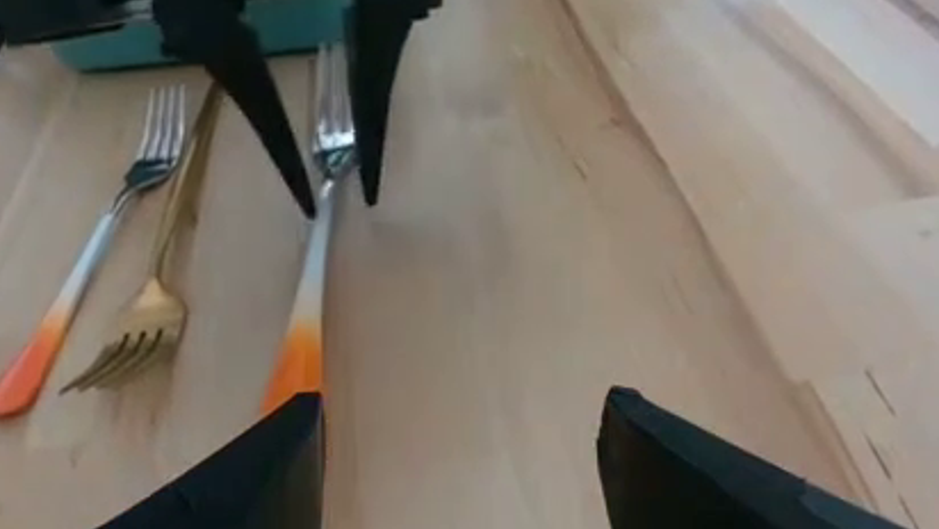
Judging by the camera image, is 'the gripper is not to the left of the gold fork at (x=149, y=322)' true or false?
true
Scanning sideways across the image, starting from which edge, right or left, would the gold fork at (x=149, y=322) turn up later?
right
